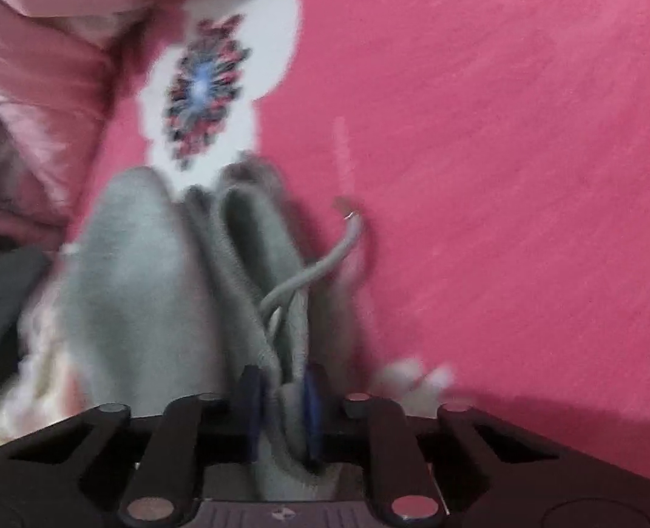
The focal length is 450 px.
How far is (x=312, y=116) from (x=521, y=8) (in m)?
0.127

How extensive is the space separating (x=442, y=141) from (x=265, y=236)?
0.268 feet

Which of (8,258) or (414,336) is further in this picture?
(8,258)

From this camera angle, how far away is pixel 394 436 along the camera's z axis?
78 mm

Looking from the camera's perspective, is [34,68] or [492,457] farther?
[34,68]

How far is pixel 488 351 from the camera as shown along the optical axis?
14.5cm

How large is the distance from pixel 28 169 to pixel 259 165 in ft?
1.818

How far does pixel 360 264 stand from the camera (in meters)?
0.195

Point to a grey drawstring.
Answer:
(323, 266)

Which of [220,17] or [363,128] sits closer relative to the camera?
[363,128]

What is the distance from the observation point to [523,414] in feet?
0.441

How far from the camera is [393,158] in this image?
0.192 meters

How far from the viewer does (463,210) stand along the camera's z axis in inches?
6.37

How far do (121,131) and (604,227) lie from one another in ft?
1.723

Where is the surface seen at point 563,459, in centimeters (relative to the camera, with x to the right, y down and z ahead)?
(4.1, 3.3, 6.4)

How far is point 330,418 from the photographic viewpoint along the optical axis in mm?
92

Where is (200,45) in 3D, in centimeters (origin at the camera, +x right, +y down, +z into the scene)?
(-10.6, -19.3, 35.6)

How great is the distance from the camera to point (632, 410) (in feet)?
0.347
